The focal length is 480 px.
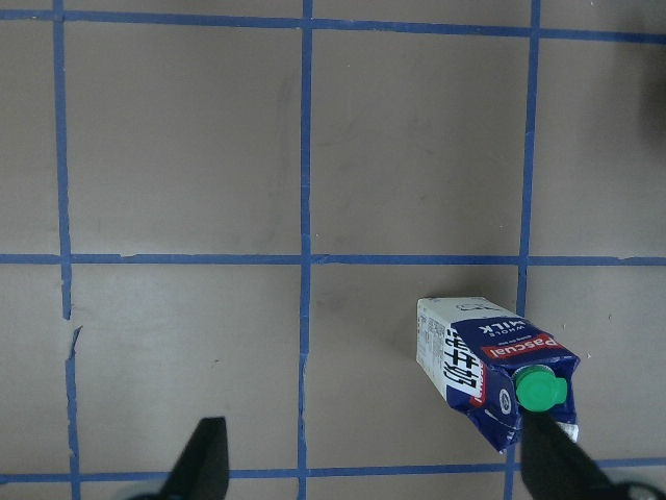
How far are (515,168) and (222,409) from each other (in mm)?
407

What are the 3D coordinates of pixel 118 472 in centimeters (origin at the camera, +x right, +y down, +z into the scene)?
(-23.5, 24.1, 52.3)

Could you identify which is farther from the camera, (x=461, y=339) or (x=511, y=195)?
(x=511, y=195)

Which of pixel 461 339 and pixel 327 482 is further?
pixel 327 482

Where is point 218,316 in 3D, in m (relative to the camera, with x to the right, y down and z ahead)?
(-0.124, 0.070, 0.511)

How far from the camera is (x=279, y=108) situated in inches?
19.33

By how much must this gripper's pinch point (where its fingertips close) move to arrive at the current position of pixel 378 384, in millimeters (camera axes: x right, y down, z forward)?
(36, 90, 371)

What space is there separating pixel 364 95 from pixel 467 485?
44.8cm

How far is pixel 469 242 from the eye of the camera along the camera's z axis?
1.707 ft

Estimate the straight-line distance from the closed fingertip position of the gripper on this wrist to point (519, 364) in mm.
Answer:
221

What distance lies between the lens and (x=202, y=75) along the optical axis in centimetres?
48.2

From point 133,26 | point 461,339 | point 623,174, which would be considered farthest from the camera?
point 623,174

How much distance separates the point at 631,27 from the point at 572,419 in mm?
414

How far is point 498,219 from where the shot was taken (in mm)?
520

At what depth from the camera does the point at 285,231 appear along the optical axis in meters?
0.505

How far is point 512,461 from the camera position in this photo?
55.2 cm

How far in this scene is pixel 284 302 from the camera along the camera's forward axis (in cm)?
51.4

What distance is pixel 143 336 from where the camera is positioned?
0.508 meters

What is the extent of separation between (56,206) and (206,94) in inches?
7.44

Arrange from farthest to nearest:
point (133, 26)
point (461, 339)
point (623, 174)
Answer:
point (623, 174) > point (133, 26) > point (461, 339)

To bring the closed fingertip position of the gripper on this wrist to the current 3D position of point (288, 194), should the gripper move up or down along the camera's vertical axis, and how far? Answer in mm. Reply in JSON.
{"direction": "up", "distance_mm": 115}

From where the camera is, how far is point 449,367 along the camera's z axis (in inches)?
16.46

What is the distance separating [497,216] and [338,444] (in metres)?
0.304

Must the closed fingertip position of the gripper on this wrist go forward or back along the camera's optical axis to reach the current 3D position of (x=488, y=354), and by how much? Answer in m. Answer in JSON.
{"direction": "forward", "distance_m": 0.199}

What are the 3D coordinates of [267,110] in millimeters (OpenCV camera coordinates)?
(-68, -141, 490)

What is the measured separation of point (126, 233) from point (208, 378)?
174 millimetres
